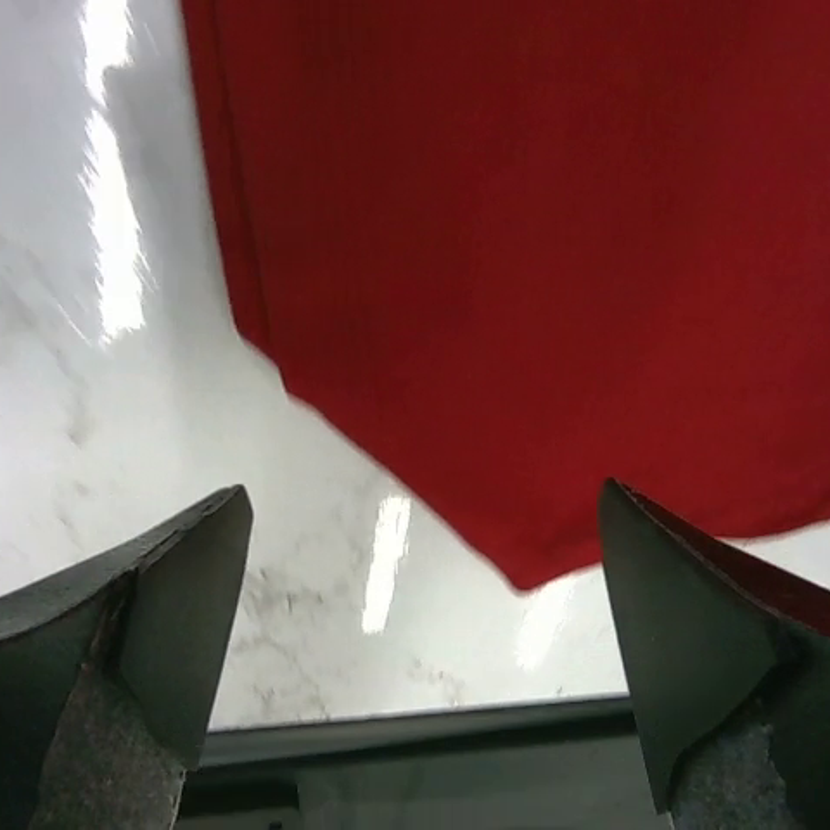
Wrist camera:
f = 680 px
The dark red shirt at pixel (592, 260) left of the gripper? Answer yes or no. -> no
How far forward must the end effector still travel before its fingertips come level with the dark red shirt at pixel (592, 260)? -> approx. 7 cm
